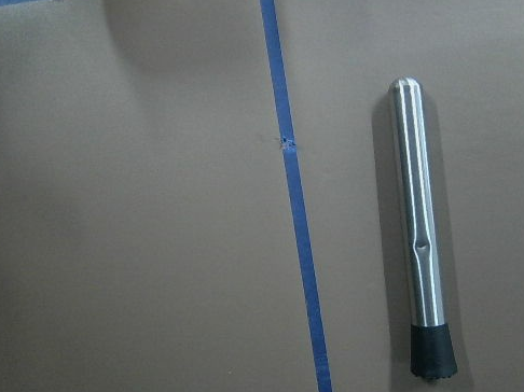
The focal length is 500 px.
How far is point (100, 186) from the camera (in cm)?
36.1
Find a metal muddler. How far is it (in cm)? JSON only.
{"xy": [433, 362], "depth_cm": 34.2}
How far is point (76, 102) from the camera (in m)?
0.360
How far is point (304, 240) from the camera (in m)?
0.364
